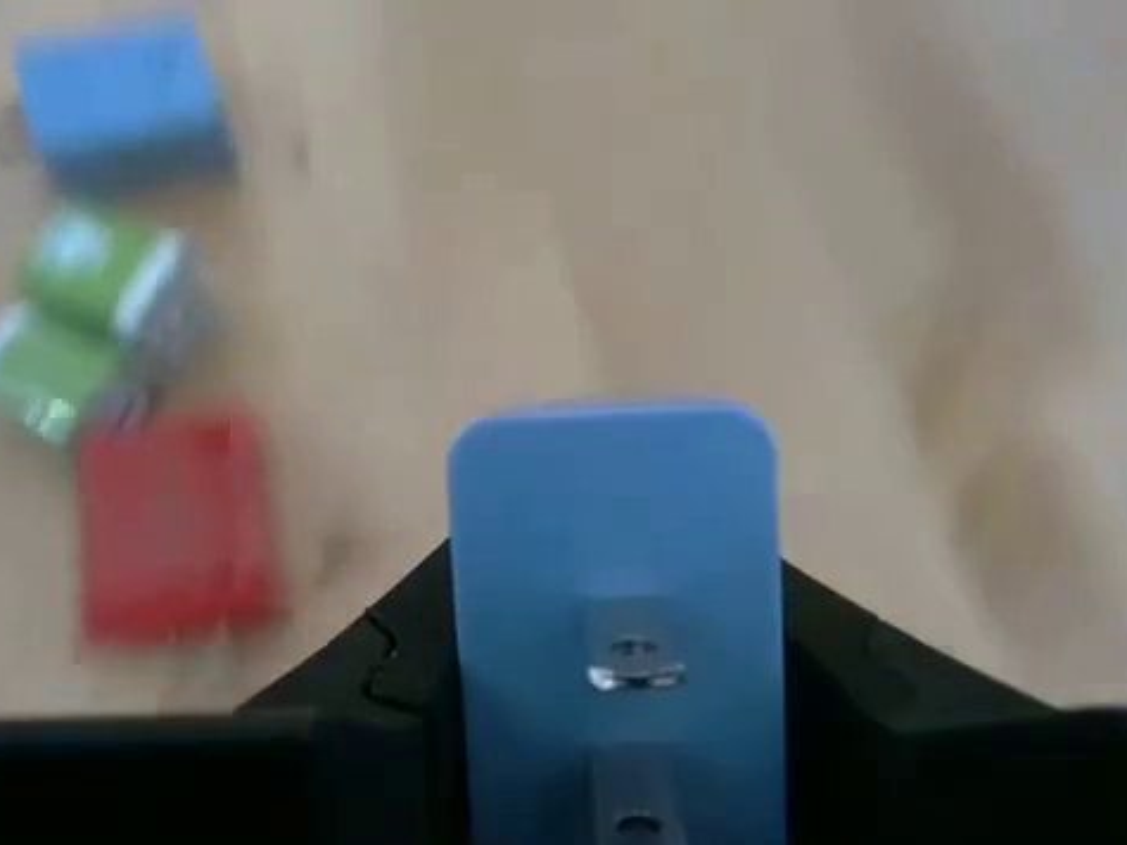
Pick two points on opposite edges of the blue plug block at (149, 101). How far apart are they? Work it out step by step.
Actual span ≈ 5.7 cm
Opposite edges: (28, 125), (216, 88)
Span in pixels = √((216 − 28)² + (125 − 88)²) = 192 px
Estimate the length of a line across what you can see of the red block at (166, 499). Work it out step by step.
Actual span ≈ 5.6 cm
Opposite edges: (156, 423), (186, 635)
Span in pixels = √((186 − 156)² + (635 − 423)²) = 214 px
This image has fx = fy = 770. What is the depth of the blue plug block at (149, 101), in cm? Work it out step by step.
Distance from the camera = focal length × actual span ÷ span in pixels = 770 × 5.7 ÷ 192 = 22.9 cm
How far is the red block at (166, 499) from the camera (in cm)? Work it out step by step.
Distance from the camera = focal length × actual span ÷ span in pixels = 770 × 5.6 ÷ 214 = 20.1 cm
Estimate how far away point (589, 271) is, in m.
0.26
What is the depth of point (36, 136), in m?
0.23
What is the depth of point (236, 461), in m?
0.20
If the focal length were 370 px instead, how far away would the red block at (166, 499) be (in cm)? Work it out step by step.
Distance from the camera = focal length × actual span ÷ span in pixels = 370 × 5.6 ÷ 214 = 9.7 cm
